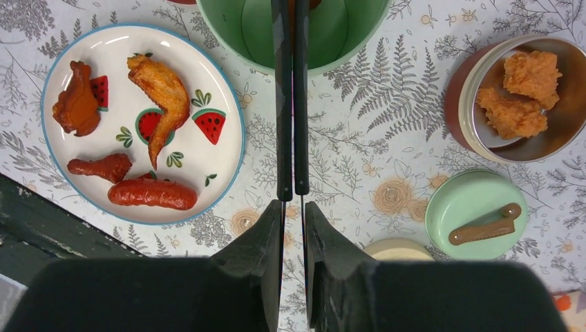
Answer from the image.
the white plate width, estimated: 20.3 cm
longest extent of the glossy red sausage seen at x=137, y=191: 9.0 cm
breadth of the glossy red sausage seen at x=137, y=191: 2.7 cm
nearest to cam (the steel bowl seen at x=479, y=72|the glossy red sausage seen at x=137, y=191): The steel bowl
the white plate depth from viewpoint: 28.7 cm
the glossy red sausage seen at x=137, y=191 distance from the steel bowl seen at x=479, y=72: 34.4 cm
